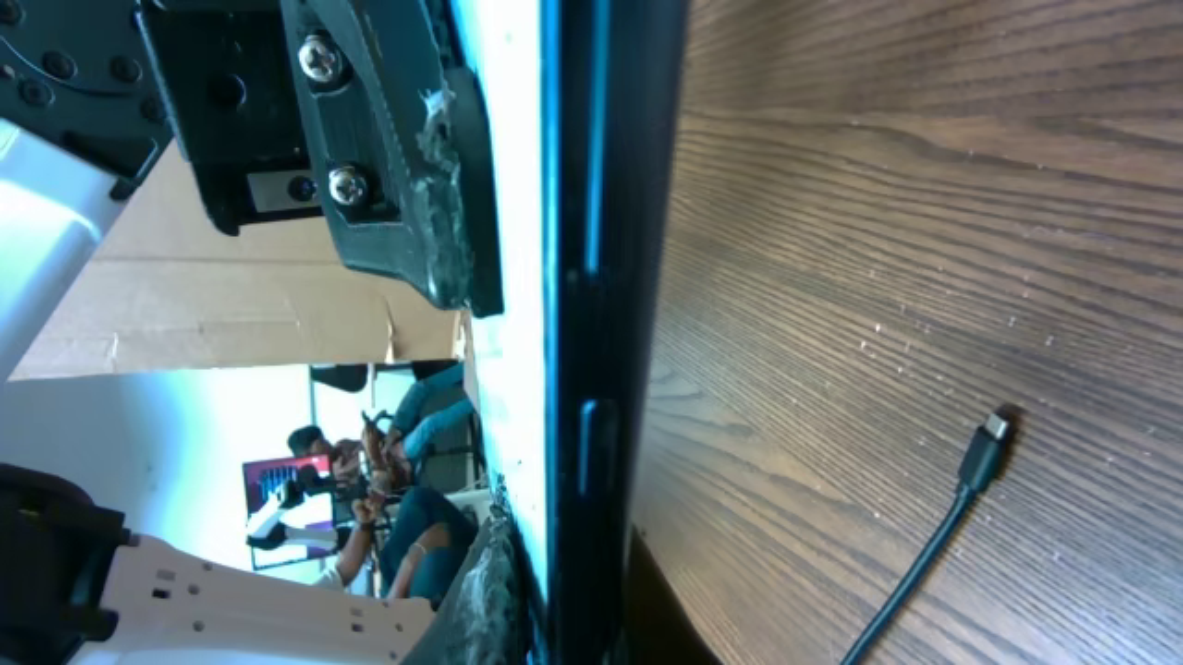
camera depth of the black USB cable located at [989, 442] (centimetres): 20.5
